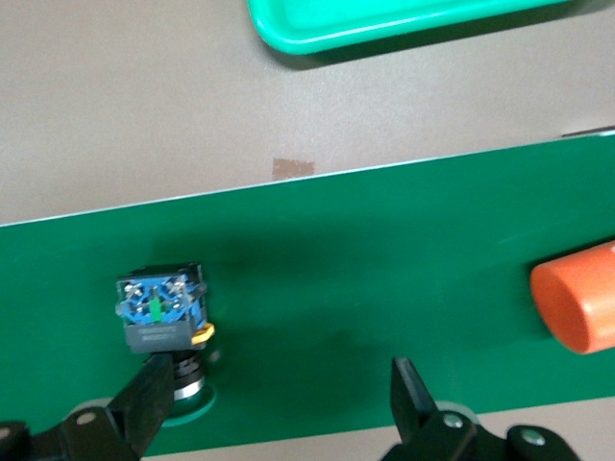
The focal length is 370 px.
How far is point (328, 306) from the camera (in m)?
0.204
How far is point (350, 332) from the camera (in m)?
0.206
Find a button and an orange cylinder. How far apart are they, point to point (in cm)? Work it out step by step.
Button: pixel (161, 312), depth: about 18.1 cm
Orange cylinder: pixel (578, 306), depth: about 17.1 cm
Offset across the image: about 19.7 cm
Depth offset = 18.1 - 17.1 = 1.0 cm
Distance = sqrt(offset across the image^2 + depth offset^2) = sqrt(19.7^2 + 1.0^2) = 19.7 cm
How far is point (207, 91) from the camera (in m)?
0.256
